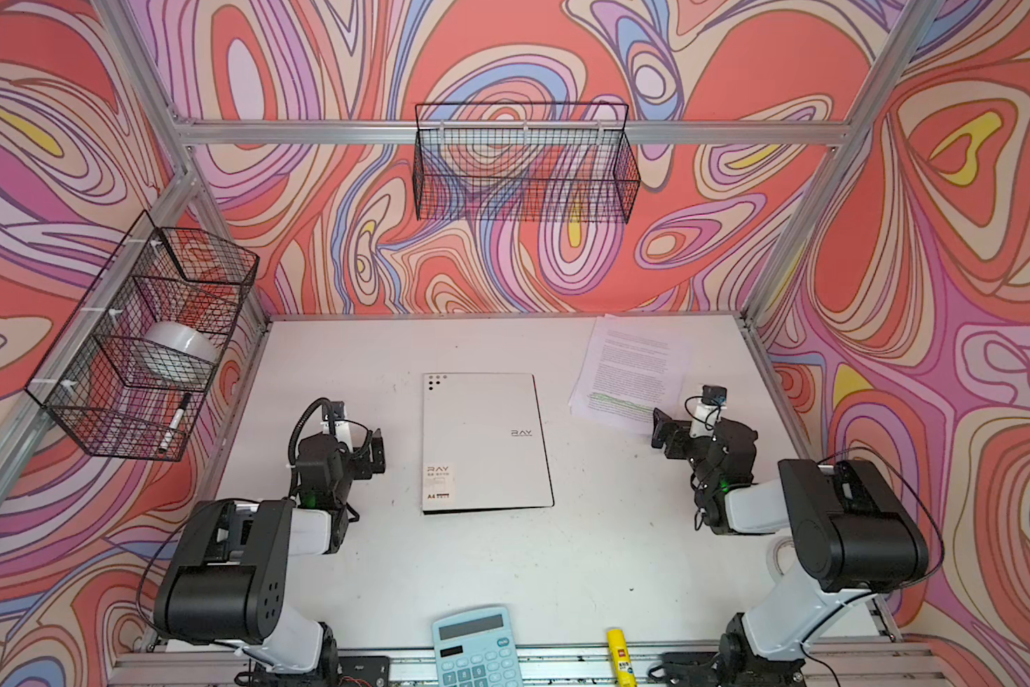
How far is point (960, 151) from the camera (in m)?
0.73
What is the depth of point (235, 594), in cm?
44.8
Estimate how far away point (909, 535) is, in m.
0.49
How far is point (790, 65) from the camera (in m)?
0.86
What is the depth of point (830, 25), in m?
0.83
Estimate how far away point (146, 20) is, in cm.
79.4
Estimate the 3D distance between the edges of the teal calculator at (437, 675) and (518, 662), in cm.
11.9
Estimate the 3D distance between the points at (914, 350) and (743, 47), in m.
0.56
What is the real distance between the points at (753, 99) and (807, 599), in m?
0.82
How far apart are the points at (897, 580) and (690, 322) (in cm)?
84.0
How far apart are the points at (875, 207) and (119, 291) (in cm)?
120.1
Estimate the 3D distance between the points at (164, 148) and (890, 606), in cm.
147.5
